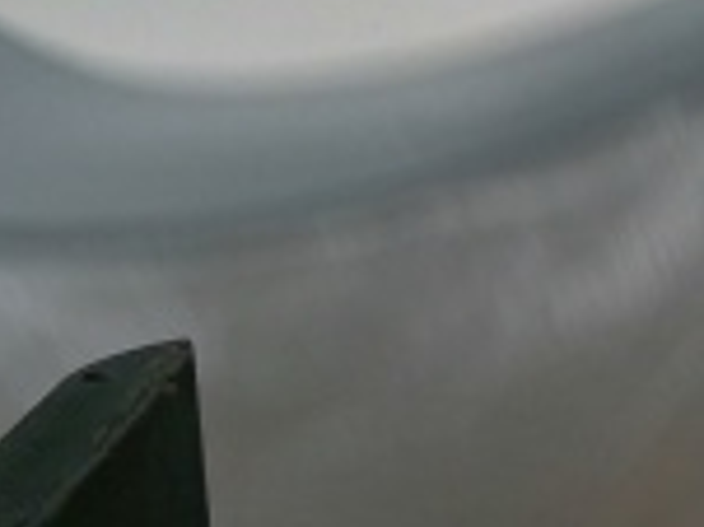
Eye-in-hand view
The wrapped cooker near <379, 366> — depth?
Answer: Roughly 121 mm
What depth would a depth sensor at the camera report for pixel <589, 277>?
Answer: Roughly 126 mm
Measure the straight-line distance from pixel <221, 426> to the wrapped cooker near <379, 366>.
Answer: Roughly 20 mm
What's the distance to pixel <673, 95> from the camera position?
Answer: Roughly 135 mm
